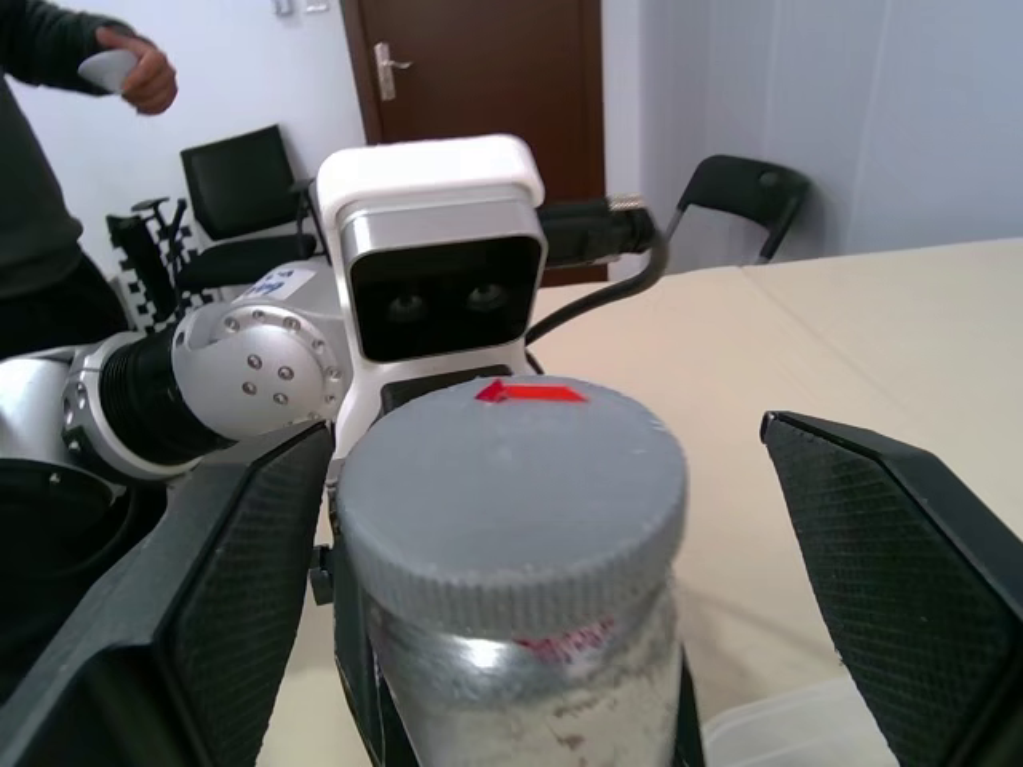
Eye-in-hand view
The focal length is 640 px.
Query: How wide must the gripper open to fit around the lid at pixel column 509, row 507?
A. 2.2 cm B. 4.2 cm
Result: B
